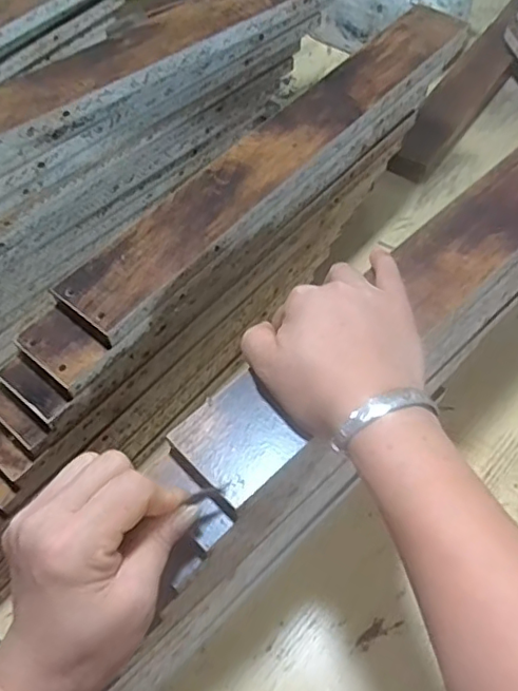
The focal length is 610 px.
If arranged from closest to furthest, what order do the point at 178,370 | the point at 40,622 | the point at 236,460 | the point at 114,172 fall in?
the point at 40,622, the point at 236,460, the point at 178,370, the point at 114,172

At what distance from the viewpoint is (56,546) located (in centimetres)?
26.2

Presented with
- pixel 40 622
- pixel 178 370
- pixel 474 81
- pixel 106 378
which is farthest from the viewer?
pixel 474 81

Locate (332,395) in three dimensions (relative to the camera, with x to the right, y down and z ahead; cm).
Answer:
(3.9, 2.6, 31.9)

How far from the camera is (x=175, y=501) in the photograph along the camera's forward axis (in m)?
0.31

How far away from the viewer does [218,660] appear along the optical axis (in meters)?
0.46

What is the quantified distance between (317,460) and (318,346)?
0.277ft

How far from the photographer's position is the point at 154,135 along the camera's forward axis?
22.84 inches

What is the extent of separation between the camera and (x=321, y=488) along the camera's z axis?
0.43 metres

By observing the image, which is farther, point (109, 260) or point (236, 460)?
point (109, 260)

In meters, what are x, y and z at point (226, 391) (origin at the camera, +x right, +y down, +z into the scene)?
(-0.019, 0.028, 0.361)

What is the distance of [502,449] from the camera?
0.55 meters

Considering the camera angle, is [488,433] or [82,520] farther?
[488,433]

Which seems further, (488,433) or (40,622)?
(488,433)

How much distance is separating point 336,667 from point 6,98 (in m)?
0.52

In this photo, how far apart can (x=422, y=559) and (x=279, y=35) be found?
54.3cm

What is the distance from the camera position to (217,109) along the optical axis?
616 mm

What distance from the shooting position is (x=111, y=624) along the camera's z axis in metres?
0.27

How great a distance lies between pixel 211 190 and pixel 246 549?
0.27m

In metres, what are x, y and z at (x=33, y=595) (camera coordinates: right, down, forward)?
(-0.100, 0.111, 0.268)

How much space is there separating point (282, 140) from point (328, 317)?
0.744 feet

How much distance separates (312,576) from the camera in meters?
0.49

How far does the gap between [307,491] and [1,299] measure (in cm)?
34.4
